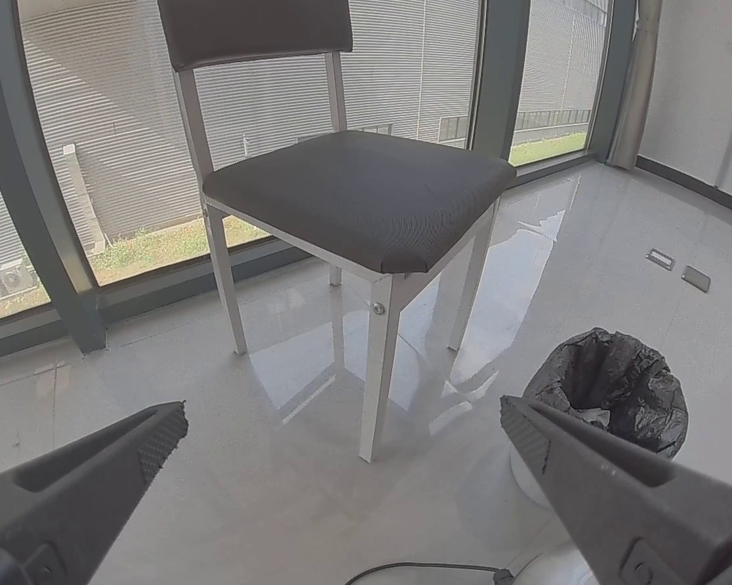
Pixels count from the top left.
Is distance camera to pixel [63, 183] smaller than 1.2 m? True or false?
true

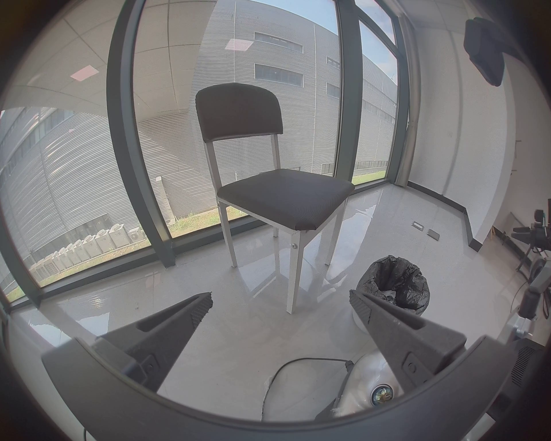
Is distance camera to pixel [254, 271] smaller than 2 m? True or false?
true

